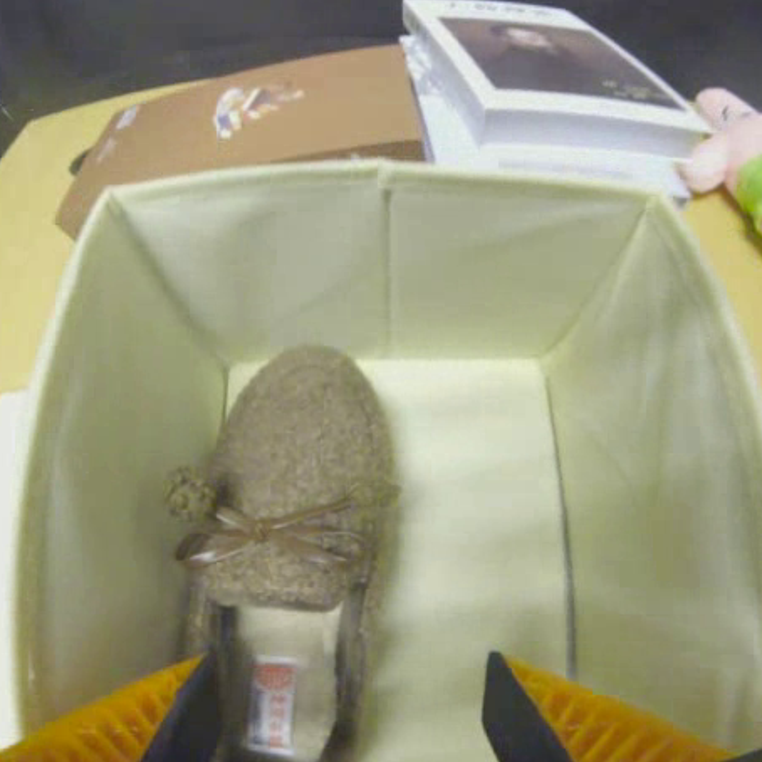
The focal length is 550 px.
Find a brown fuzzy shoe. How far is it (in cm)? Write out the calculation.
Pixel: (287, 501)
Opposite edges: (193, 574), (376, 601)
Size in pixels = √((376 − 193)² + (601 − 574)²) = 185 px
Real size ≈ 7.0 cm
Depth = focal length × real size / size in pixels = 550 × 7.0 / 185 = 20.8 cm
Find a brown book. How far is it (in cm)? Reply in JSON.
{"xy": [324, 106], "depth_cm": 30.2}
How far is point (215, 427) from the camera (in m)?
0.27
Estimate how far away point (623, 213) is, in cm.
16.2
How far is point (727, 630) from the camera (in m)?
0.12
